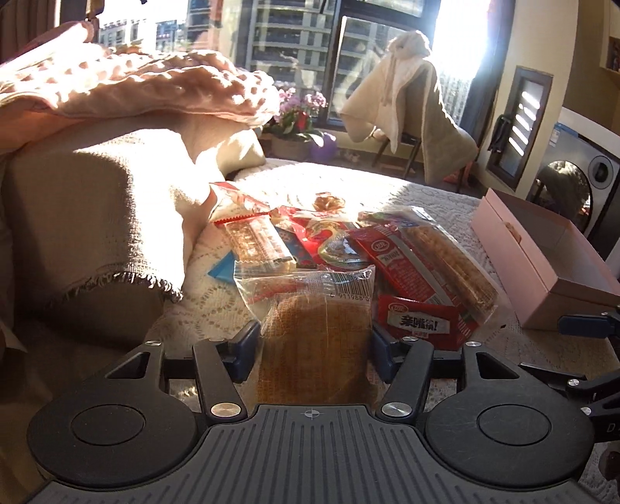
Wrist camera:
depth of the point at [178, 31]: 204 centimeters
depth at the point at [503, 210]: 31 centimeters
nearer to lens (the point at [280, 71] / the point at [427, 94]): The point at [427, 94]
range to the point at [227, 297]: 22 centimeters
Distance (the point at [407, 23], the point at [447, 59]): 47 centimeters
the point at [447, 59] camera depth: 177 centimeters
